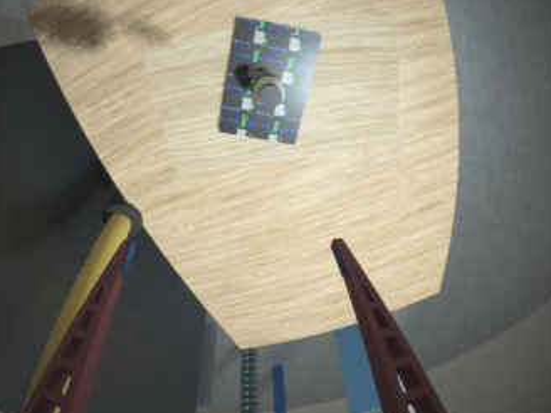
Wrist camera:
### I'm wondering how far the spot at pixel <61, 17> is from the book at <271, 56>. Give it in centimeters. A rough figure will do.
Around 37 cm.

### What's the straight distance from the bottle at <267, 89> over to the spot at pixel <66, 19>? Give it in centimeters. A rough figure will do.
Around 37 cm.

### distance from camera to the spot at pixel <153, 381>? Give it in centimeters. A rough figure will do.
Around 63 cm.

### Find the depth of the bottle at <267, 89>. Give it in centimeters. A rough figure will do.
Around 34 cm.

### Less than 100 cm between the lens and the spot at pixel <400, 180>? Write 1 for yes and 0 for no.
1

